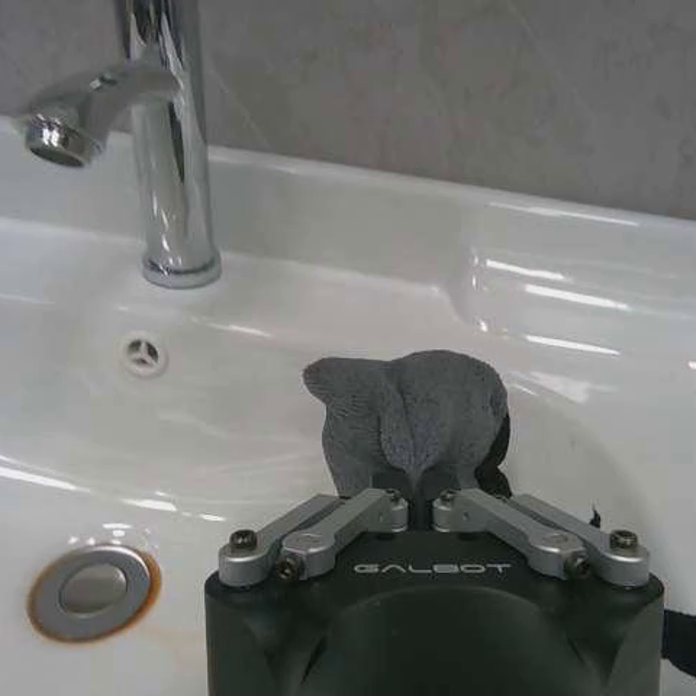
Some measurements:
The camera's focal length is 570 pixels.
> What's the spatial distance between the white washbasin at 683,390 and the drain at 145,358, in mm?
329
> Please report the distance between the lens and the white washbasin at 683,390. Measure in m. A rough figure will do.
0.35
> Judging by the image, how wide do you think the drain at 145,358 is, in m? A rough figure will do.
0.03
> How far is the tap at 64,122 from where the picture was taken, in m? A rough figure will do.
0.21
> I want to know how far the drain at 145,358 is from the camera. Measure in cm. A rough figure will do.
34
